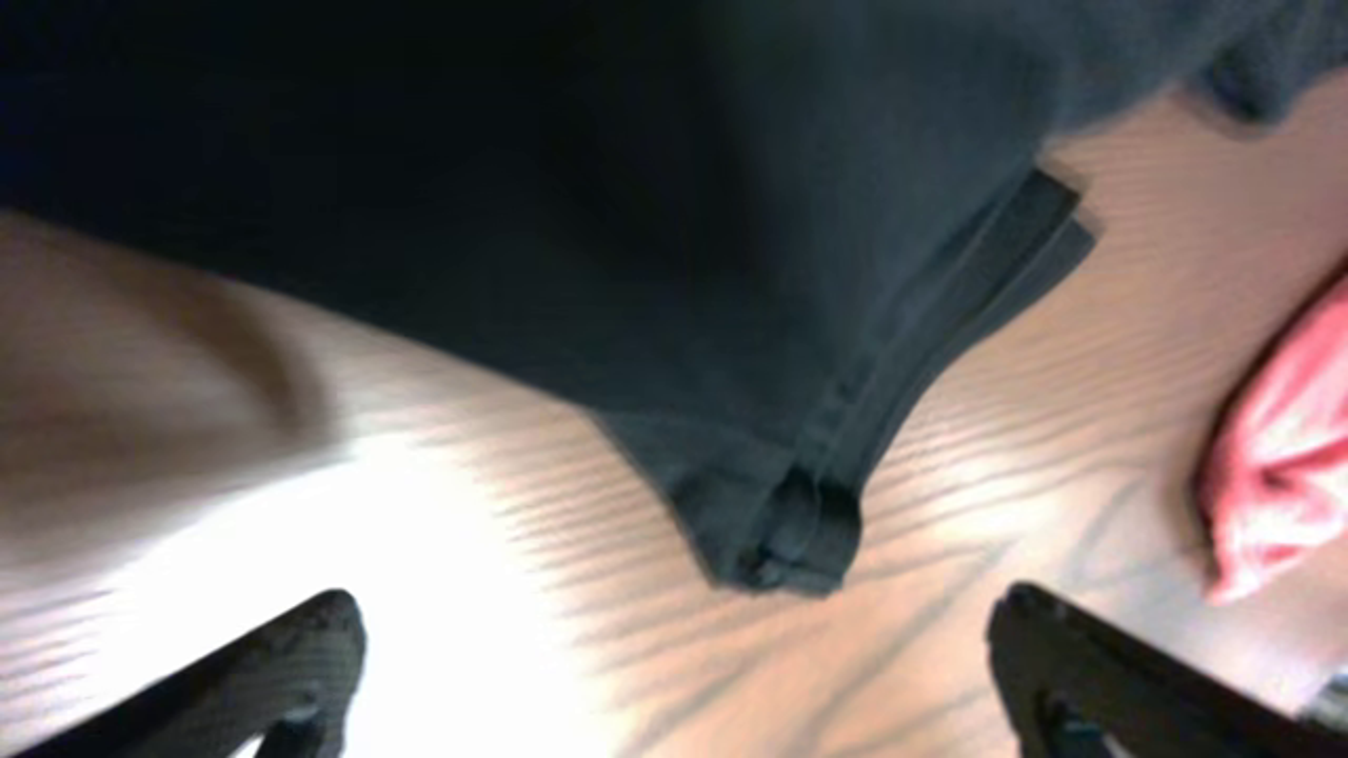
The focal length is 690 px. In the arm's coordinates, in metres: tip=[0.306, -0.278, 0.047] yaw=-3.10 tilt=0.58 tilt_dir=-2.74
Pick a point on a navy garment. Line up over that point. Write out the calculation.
Navy garment: pixel (689, 203)
Where the gripper would land: (537, 486)
Error right in the picture ≈ 0.032 m
Error up in the picture ≈ 0.057 m
Picture right, in the arm's axes = (cos(yaw), sin(yaw)) = (cos(-3.10), sin(-3.10)) = (-0.999, -0.042)
Picture up, in the arm's axes = (-sin(yaw), cos(yaw)) = (0.042, -0.999)
Move = error right × picture right + error up × picture up = 0.032 × (-0.999, -0.042) + 0.057 × (0.042, -0.999) = (-0.030, -0.058) m
New position = tip + move = (0.306, -0.278) + (-0.030, -0.058) = (0.276, -0.336) m
Distance to move = √((-0.030)² + (-0.058)²) = 0.065 m
Lined up already (within 0.02 m)? 0.065 ≥ 0.02, so no
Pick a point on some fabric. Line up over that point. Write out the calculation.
Fabric: pixel (1275, 474)
Where the gripper would land: (537, 486)
Error right in the picture ≈ 0.346 m
Error up in the picture ≈ -0.062 m
Picture right, in the arm's axes = (cos(yaw), sin(yaw)) = (cos(-3.10), sin(-3.10)) = (-0.999, -0.042)
Picture up, in the arm's axes = (-sin(yaw), cos(yaw)) = (0.042, -0.999)
Move = error right × picture right + error up × picture up = 0.346 × (-0.999, -0.042) + (-0.062) × (0.042, -0.999) = (-0.348, 0.047) m
New position = tip + move = (0.306, -0.278) + (-0.348, 0.047) = (-0.042, -0.231) m
Distance to move = √((-0.348)² + 0.047²) = 0.351 m
Lined up already (within 0.02 m)? 0.351 ≥ 0.02, so no
